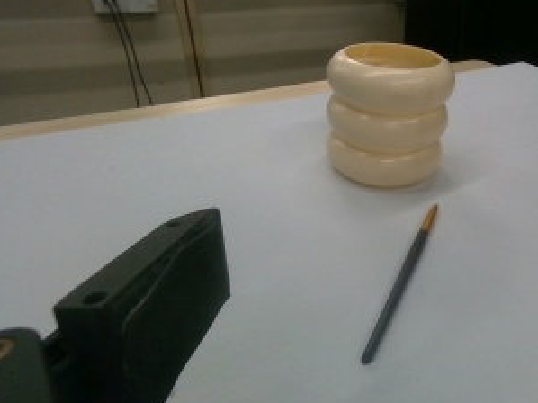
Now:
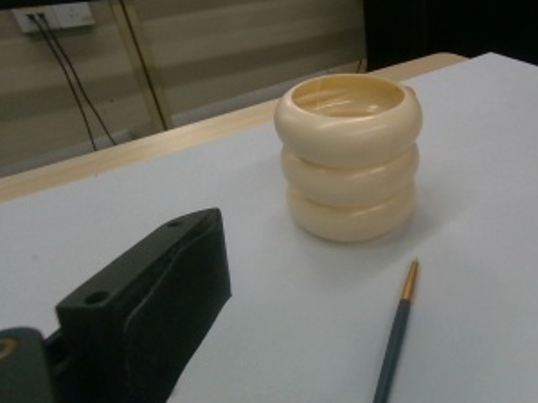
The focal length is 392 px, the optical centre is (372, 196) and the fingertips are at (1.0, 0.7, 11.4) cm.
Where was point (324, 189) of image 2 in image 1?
[364, 132]
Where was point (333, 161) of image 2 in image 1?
[375, 106]
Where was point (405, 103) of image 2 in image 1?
[441, 66]
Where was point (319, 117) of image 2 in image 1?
[367, 67]
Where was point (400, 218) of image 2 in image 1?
[425, 172]
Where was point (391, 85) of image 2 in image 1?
[429, 54]
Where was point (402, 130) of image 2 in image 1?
[436, 86]
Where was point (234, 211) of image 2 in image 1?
[278, 155]
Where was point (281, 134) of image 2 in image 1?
[332, 83]
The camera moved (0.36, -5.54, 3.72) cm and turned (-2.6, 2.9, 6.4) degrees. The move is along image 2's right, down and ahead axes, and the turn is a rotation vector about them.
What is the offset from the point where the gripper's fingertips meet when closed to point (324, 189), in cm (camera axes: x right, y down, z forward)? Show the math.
Match in image 1: (364, 132)
Lens distortion: small
Without the rotation = (364, 132) rotated by (2.6, -2.9, -6.4) degrees = (336, 116)
Parallax in y = 116 - 189 = -73 px
Pixels from centre = 116 - 196 = -80 px
Depth = (focal length * move down - pixels from centre * move ahead) / parallax = (392 * (-5.54) - (-80) * 3.72) / (-73) = (-2171.68 - (-297.6)) / (-73) = -1874.08 / (-73) = 25.7 cm
Right of the camera = (x - centre x) * depth / focal length = (324 - 372) * 25.7 / 392 = -3.1 cm
Down from the camera = (y - centre y) * depth / focal length = (189 - 196) * 25.7 / 392 = -0.5 cm
Offset = (right, down, depth) - fingertips = (-3.1, -0.5, 25.7) - (1.0, 0.7, 11.4) = (-4.1, -1.2, 14.3) cm
Would the fingertips close on that exact spot? no
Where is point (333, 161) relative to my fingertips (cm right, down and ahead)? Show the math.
Match in image 1: (375, 106)
Lens distortion: small
Without the rotation = (375, 106) rotated by (2.6, -2.9, -6.4) degrees = (344, 88)
Parallax in y = 88 - 161 = -73 px
Pixels from centre = 88 - 196 = -108 px
Depth = (focal length * move down - pixels from centre * move ahead) / parallax = (392 * (-5.54) - (-108) * 3.72) / (-73) = (-2171.68 - (-401.76)) / (-73) = -1769.92 / (-73) = 24.2 cm
Right of the camera = (x - centre x) * depth / focal length = (333 - 372) * 24.2 / 392 = -2.4 cm
Down from the camera = (y - centre y) * depth / focal length = (161 - 196) * 24.2 / 392 = -2.2 cm
Offset = (right, down, depth) - fingertips = (-2.4, -2.2, 24.2) - (1.0, 0.7, 11.4) = (-3.4, -2.9, 12.8) cm
Would the fingertips close on that exact spot? no
